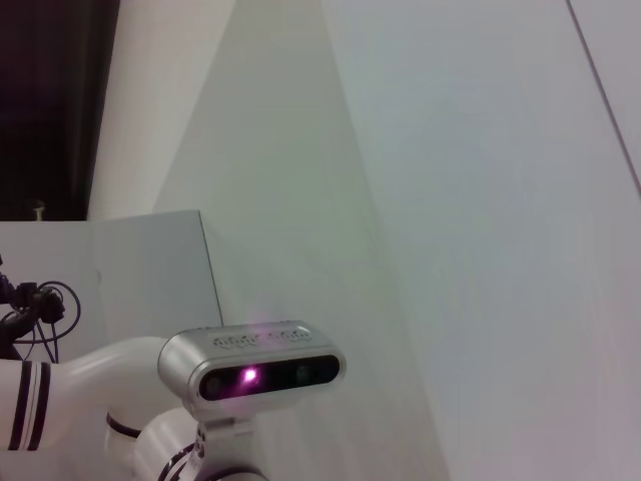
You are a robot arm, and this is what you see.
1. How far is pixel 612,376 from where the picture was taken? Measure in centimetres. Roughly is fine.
56 cm.
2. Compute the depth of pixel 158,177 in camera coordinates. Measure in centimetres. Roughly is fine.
257 cm.
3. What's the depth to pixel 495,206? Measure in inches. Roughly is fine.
27 in.
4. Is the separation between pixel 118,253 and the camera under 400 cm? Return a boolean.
True
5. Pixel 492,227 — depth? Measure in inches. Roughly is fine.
27 in.
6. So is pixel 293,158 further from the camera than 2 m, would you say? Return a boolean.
False
